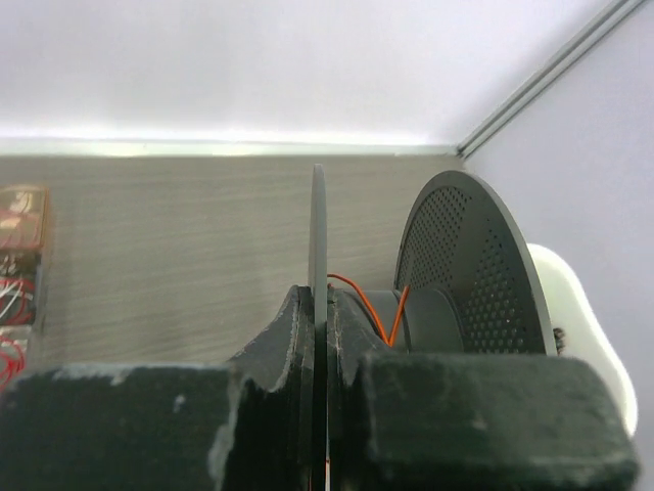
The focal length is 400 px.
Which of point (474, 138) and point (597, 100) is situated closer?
point (597, 100)

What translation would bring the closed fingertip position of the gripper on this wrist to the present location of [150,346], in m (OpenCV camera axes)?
(-0.211, 0.101, 0.333)

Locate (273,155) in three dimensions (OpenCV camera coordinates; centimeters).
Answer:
(-9.3, -15.6, 68.3)

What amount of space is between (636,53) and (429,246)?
0.678 meters

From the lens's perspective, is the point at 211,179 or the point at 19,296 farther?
the point at 211,179

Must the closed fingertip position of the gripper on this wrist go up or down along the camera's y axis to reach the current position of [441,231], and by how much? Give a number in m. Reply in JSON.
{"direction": "up", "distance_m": 0.026}

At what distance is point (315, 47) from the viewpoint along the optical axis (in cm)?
54.6

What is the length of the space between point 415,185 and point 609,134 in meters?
0.334

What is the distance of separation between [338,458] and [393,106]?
0.724 m

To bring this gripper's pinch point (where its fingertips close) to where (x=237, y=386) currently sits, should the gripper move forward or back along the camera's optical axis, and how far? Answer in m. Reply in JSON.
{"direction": "back", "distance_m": 0.114}

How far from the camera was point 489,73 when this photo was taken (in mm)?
708

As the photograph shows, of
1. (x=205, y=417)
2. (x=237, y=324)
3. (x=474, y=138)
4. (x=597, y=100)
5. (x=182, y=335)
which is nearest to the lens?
(x=205, y=417)

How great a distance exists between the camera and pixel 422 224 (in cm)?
21.4

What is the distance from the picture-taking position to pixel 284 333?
3.89 inches

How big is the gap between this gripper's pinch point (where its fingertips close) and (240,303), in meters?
0.422

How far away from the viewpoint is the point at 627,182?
653 millimetres

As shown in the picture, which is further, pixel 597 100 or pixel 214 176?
pixel 597 100

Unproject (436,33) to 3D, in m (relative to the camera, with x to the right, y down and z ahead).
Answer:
(0.160, -0.315, 0.585)

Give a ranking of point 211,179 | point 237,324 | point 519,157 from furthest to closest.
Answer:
1. point 519,157
2. point 211,179
3. point 237,324

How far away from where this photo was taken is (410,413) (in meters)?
0.032

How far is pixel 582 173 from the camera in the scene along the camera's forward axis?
713 mm

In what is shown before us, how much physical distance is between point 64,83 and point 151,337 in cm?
32.7

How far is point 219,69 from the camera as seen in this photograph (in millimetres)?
532

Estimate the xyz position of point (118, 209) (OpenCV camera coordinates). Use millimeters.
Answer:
(-283, -52, 537)

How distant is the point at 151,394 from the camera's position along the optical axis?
0.107ft

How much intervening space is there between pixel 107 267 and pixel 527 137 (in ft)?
2.554

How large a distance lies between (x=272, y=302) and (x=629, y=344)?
608mm
